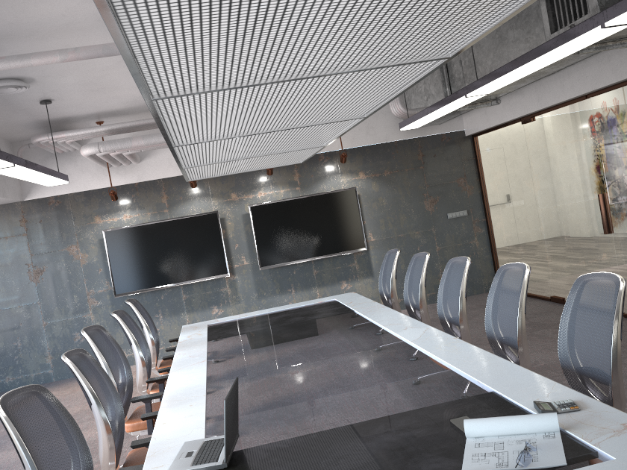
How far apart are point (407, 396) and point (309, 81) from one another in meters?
1.59

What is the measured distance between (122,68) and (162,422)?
12.6 feet

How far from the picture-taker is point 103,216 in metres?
9.34

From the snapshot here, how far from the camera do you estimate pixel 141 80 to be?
2382mm

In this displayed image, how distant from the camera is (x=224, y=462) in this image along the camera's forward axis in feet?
8.92

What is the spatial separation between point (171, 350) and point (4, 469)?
170 cm

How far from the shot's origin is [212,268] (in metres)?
9.45

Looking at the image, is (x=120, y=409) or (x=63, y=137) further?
(x=63, y=137)

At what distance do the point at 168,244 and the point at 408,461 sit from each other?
7.33 m

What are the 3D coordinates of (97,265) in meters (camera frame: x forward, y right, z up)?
(9.33, -3.03, -0.43)

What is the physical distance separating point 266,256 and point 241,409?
19.9ft

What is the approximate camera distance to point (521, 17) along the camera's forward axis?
606 centimetres

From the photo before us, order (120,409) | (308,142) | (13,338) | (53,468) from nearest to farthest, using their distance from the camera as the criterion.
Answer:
(53,468) < (120,409) < (308,142) < (13,338)

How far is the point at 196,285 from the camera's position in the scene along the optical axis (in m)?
9.55

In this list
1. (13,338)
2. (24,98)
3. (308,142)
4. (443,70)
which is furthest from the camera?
(13,338)

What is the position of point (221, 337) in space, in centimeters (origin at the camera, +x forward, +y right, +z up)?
(593, -82, -92)

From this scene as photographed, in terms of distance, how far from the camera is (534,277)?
29.7ft

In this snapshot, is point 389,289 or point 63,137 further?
point 63,137

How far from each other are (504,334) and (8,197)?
22.3 feet

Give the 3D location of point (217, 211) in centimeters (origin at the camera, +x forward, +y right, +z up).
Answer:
(945, -137, 34)

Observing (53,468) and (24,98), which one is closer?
(53,468)

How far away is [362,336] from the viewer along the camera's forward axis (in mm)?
4871

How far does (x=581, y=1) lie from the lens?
4575 millimetres
